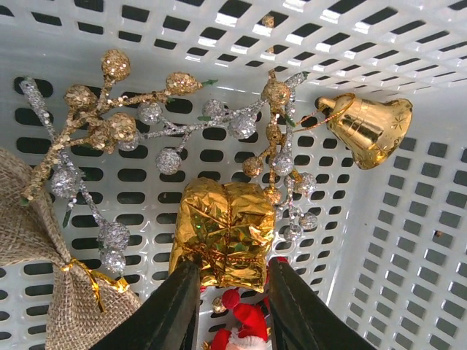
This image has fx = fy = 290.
To put a marker next to the gold parcel at pixel (225, 227) on the side nearest the glitter sprigs at pixel (115, 66), should it go on the right or left of the gold parcel at pixel (225, 227) in the photo?
Answer: Left.
Should someone behind the camera, looking the same way, grab the glitter sprigs at pixel (115, 66) with their left or right hand if they want to reach across their body?
Answer: Right.
